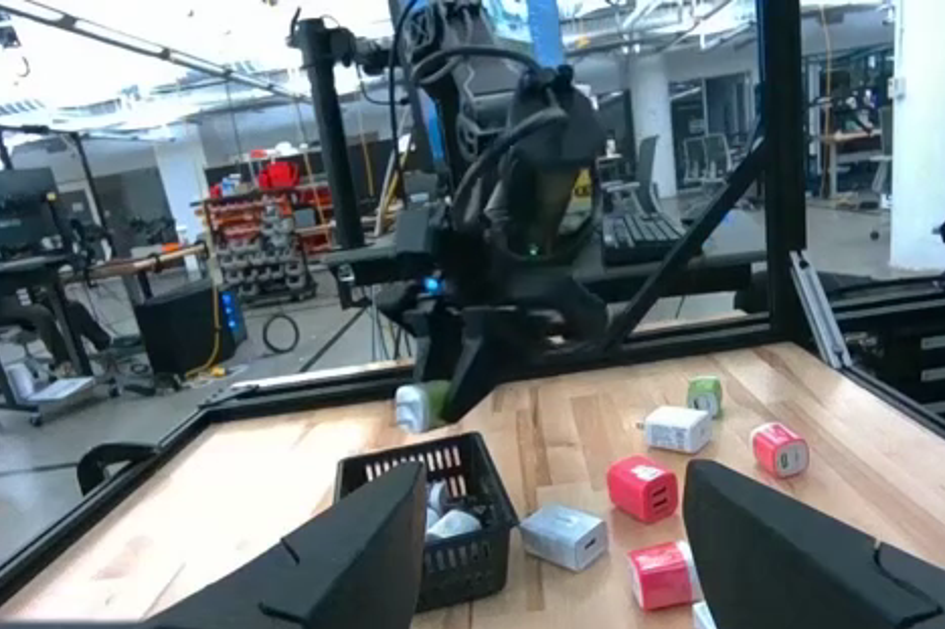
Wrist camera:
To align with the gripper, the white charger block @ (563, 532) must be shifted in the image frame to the left.
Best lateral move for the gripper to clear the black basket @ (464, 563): right.
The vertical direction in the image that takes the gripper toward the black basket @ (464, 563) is down.
